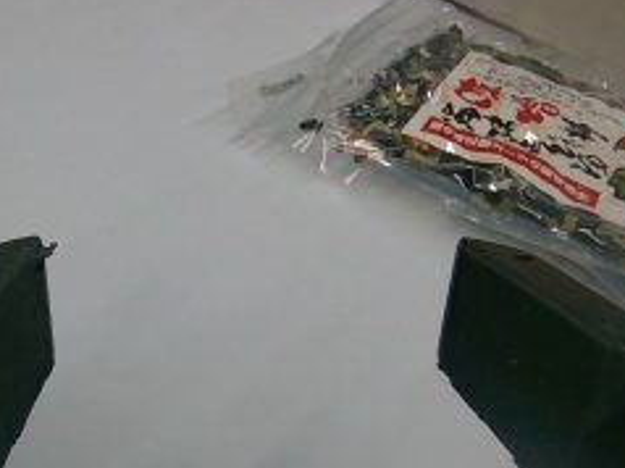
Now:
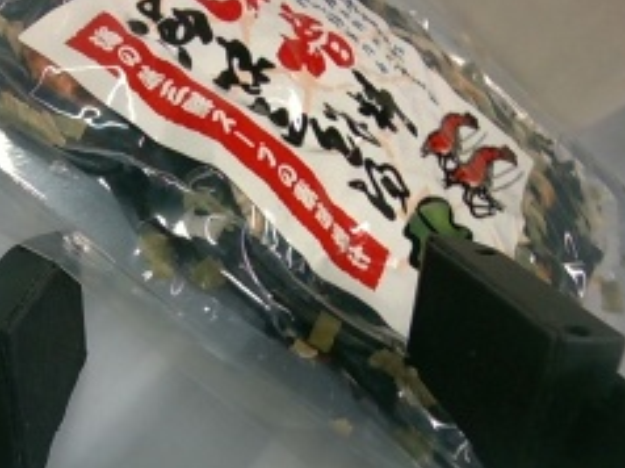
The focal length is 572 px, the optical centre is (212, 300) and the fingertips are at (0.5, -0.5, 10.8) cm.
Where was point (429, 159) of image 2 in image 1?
[619, 151]
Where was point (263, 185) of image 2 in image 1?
[524, 169]
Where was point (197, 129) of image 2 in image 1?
[487, 152]
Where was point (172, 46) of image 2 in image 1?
[463, 124]
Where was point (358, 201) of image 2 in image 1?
[576, 172]
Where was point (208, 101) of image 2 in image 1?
[488, 141]
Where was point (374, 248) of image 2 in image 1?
[590, 191]
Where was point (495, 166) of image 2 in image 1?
out of view
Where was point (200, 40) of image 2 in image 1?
[475, 119]
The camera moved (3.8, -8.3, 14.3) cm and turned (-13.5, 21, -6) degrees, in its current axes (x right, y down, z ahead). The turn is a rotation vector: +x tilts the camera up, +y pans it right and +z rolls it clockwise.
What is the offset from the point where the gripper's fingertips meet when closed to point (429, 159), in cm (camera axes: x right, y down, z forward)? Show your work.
Match in image 1: (619, 151)
Lens distortion: small
With the camera's turn undone = (619, 151) rotated by (13.5, -21, 6) degrees = (395, 65)
Shift in y = 65 - 159 = -94 px
Pixels from centre = 65 - 300 = -235 px
Depth = (focal length × move down - pixels from centre × move ahead) / shift = (572 × (-8.3) - (-235) × 14.3) / (-94) = (-4747.6 - (-3360.5)) / (-94) = -1387.1 / (-94) = 14.8 cm
Right of the camera = (x - centre x) × depth / focal length = (429 - 212) × 14.8 / 572 = 5.6 cm
Down from the camera = (y - centre y) × depth / focal length = (159 - 300) × 14.8 / 572 = -3.6 cm
From the fingertips = (right, down, depth) - fingertips = (5.6, -3.6, 14.8) - (0.5, -0.5, 10.8) = (5.1, -3.1, 4.0) cm
Between the fingers? no
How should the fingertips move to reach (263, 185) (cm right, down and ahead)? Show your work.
Match in image 1: (524, 169)
Lens distortion: small
With the camera's turn undone = (524, 169) rotated by (13.5, -21, 6) degrees = (319, 64)
Shift in y = 64 - 185 = -121 px
Pixels from centre = 64 - 300 = -236 px
Depth = (focal length × move down - pixels from centre × move ahead) / shift = (572 × (-8.3) - (-236) × 14.3) / (-121) = (-4747.6 - (-3374.8)) / (-121) = -1372.8 / (-121) = 11.3 cm
Right of the camera = (x - centre x) × depth / focal length = (263 - 212) × 11.3 / 572 = 1.0 cm
Down from the camera = (y - centre y) × depth / focal length = (185 - 300) × 11.3 / 572 = -2.3 cm
From the fingertips = (right, down, depth) - fingertips = (1.0, -2.3, 11.3) - (0.5, -0.5, 10.8) = (0.5, -1.8, 0.5) cm
Between the fingers? maybe
